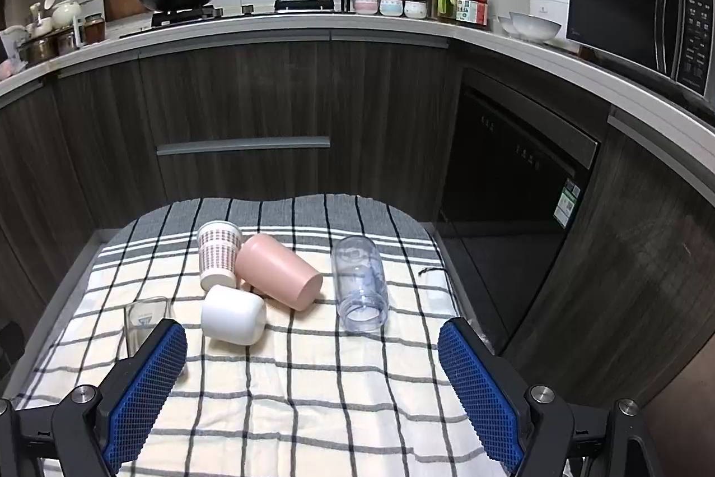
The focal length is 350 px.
In distance from the camera, the pink cup seen at (265,263) compared with the checked cloth seen at (323,448) is farther.
For the checked cloth seen at (323,448) versus the white cup seen at (233,316) in the camera frame, the vertical direction is down.
The vertical direction in the picture that takes the checked cloth seen at (323,448) to the pink cup seen at (265,263) is up.
the way the white cup seen at (233,316) has to move sideways to be horizontally centred in the shot: right.
